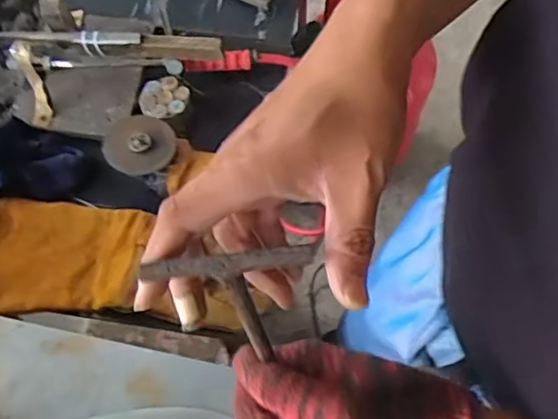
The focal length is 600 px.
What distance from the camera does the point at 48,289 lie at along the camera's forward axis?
2.648ft

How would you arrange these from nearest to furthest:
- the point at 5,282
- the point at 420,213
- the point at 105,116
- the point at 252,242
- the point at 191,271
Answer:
the point at 191,271 < the point at 252,242 < the point at 420,213 < the point at 5,282 < the point at 105,116

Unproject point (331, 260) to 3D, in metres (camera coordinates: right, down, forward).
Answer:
(0.024, 0.023, 0.271)

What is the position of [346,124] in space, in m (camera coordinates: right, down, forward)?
(0.031, -0.039, 0.273)

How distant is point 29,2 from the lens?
5.290ft

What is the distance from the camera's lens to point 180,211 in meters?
0.274

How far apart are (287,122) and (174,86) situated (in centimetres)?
66.4

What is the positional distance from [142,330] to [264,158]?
0.611 metres

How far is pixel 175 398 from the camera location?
1.959 ft

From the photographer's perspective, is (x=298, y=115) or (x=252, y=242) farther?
(x=252, y=242)

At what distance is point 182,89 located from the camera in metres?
0.893

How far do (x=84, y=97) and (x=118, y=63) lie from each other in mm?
75

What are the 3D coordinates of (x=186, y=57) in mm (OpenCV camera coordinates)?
(-138, -226, 894)

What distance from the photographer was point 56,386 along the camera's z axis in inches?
23.93

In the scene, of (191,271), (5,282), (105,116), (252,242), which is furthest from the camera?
(105,116)

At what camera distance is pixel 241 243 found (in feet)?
1.080

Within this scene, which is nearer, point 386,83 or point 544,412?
point 386,83

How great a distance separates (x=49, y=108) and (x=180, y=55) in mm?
212

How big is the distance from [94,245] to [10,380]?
0.852ft

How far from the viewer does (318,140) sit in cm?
26.9

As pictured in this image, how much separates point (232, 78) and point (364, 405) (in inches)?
28.34

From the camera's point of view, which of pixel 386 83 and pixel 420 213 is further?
pixel 420 213

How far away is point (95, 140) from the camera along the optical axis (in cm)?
91.6
